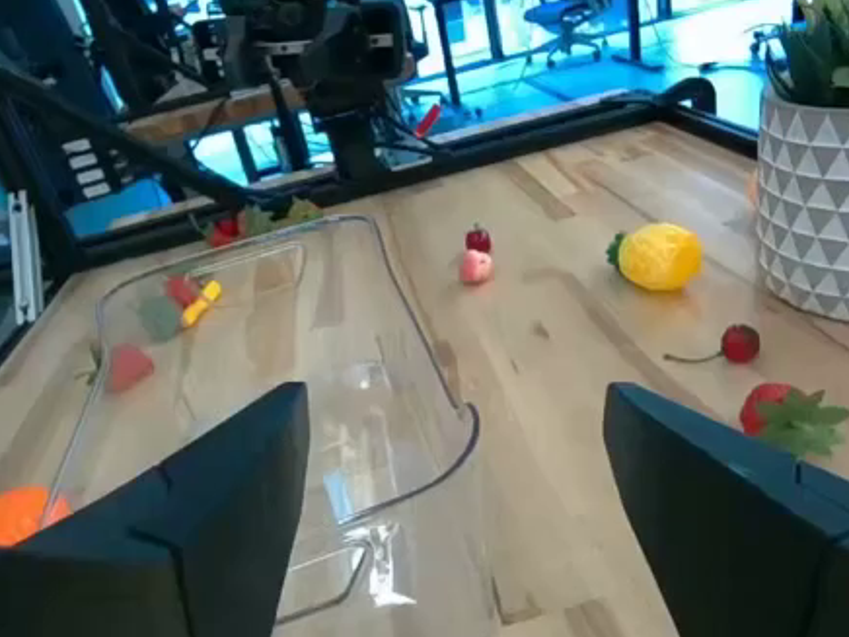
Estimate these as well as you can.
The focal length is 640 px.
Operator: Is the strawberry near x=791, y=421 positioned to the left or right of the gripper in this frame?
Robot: right
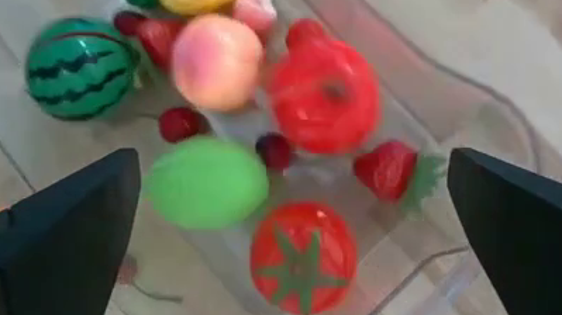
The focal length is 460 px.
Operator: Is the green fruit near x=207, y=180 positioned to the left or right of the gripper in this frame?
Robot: left
